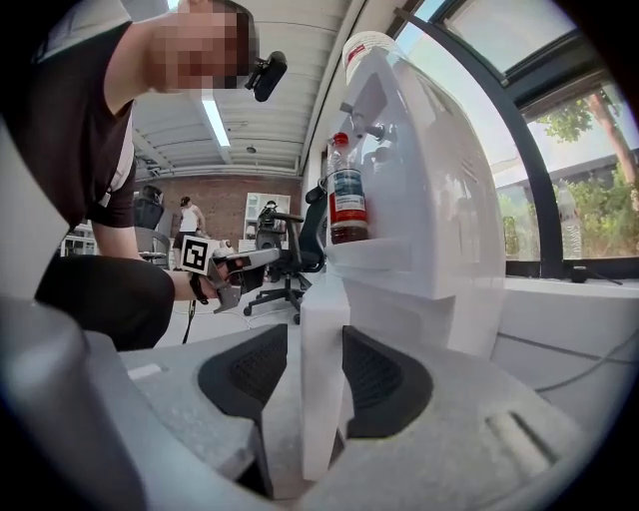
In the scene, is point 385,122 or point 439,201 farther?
point 385,122

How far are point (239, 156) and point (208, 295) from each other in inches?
148.30

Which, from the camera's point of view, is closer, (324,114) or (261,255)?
(261,255)

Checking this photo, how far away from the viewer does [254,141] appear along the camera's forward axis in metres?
2.454

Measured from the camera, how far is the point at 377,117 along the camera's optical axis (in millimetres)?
181

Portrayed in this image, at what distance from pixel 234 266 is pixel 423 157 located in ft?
1.110

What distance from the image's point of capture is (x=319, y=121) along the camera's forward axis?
184.1cm

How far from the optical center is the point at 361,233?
0.228 metres

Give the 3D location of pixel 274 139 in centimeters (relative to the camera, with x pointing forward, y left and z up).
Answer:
(246.5, 86.0, 222.5)

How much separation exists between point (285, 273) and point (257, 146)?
3.009 metres

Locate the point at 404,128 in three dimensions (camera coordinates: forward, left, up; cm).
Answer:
(13.5, -10.3, 15.0)

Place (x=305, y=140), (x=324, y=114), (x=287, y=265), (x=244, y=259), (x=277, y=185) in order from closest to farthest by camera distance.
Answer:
(x=244, y=259)
(x=287, y=265)
(x=324, y=114)
(x=305, y=140)
(x=277, y=185)

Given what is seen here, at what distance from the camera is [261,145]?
2.597 m

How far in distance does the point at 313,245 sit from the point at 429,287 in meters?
1.085

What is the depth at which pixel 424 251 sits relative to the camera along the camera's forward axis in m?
0.128

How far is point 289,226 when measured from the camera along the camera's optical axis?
0.963 m

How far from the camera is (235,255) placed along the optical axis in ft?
0.905

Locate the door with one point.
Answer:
(321, 300)
